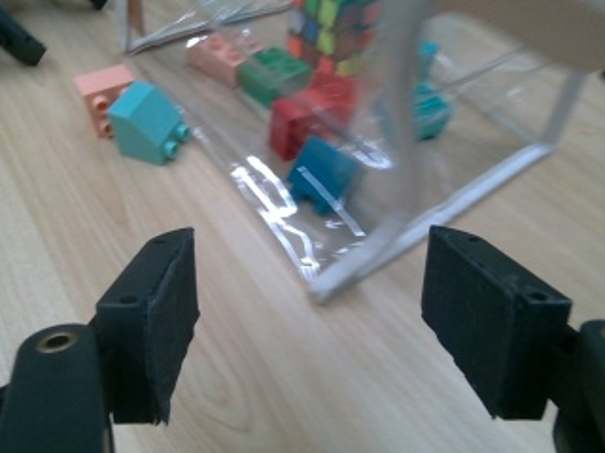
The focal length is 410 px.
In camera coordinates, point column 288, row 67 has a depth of 27.2 centimeters.
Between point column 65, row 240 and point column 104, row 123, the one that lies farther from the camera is point column 104, row 123.
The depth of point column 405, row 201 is 16.5 centimeters.
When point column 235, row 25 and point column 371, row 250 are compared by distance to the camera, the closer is point column 371, row 250.
